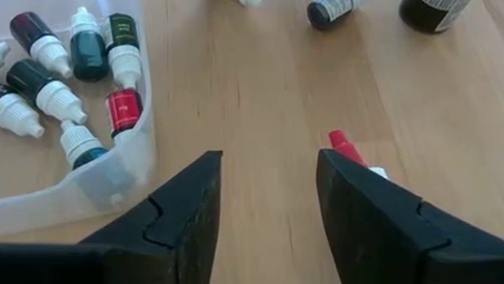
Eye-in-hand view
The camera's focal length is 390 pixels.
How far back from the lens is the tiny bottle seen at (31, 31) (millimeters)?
221

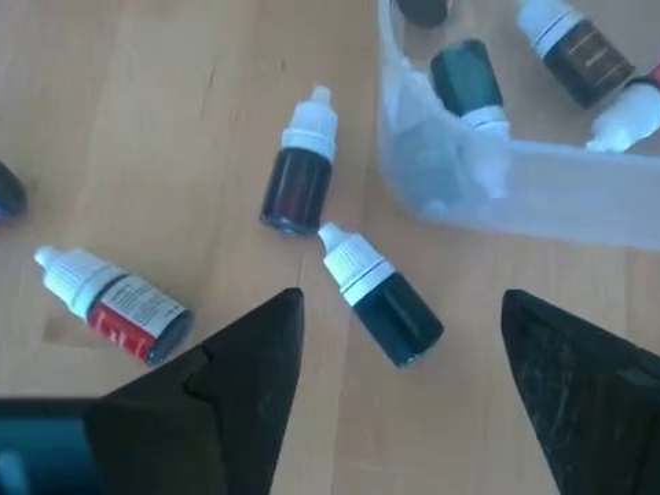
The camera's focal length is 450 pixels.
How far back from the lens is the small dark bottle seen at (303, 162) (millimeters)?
136

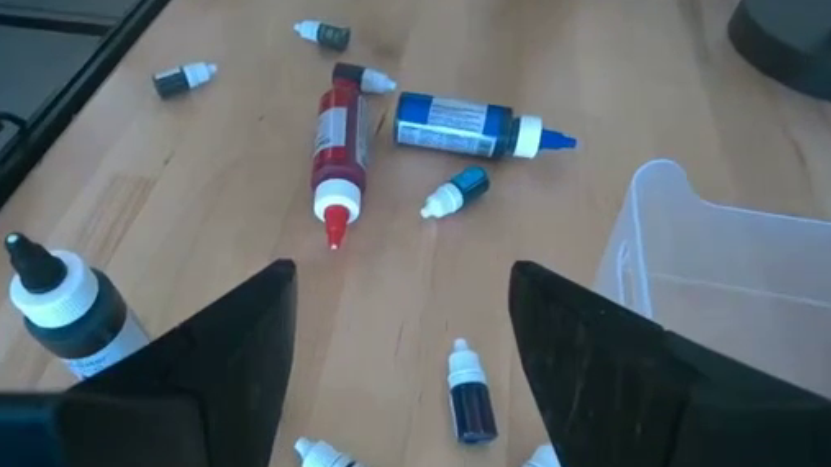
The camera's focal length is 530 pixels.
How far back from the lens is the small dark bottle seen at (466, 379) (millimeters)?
252

